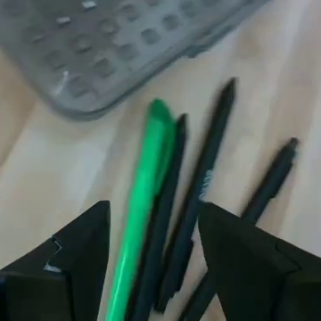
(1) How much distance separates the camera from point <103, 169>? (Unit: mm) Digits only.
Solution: 155
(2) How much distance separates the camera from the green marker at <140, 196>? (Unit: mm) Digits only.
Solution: 159
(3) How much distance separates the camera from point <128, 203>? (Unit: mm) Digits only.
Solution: 158
